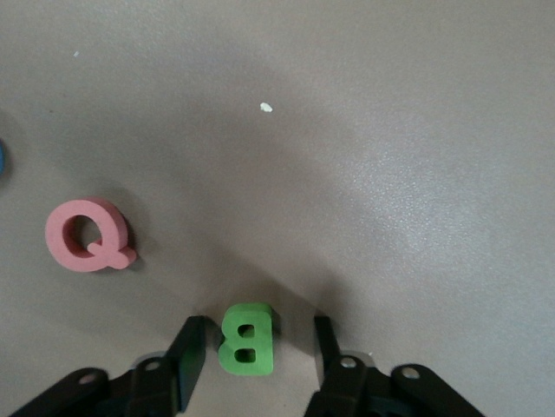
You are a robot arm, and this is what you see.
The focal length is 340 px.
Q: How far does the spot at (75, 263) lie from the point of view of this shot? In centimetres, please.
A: 14.5 cm
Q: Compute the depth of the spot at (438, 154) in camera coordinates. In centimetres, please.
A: 13.8 cm
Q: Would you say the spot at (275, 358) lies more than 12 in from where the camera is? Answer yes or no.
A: no
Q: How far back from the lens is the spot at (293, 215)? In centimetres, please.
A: 14.5 cm
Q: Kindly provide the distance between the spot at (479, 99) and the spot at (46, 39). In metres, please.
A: 0.179 m
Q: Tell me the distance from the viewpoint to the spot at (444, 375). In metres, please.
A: 0.154 m
